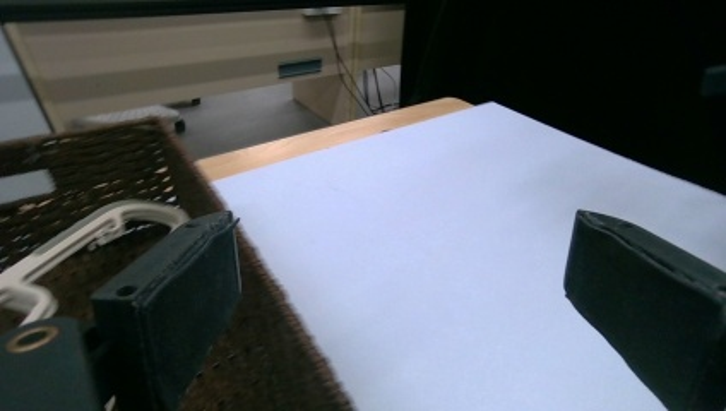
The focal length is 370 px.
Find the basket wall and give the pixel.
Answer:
[266, 315]

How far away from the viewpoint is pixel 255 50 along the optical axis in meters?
1.454

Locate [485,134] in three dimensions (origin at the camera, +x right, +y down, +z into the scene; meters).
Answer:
(0.205, -0.120, 0.623)

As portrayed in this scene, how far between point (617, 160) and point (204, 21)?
4.349 ft

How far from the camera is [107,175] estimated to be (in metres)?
0.331

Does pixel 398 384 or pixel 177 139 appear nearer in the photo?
pixel 398 384

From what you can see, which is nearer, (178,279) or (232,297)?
(178,279)

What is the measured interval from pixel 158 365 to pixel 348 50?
70.36 inches

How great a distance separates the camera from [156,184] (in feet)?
1.187

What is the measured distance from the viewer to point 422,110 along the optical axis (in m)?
0.743

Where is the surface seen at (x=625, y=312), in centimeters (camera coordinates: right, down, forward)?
(5.4, 2.2, 7.6)

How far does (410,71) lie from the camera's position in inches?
63.08

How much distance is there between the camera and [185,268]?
69 mm

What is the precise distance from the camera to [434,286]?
34.8 cm

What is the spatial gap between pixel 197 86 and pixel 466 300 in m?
1.385

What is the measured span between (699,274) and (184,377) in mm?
94

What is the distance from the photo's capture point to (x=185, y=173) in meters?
0.289

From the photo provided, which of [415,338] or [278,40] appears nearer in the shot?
[415,338]
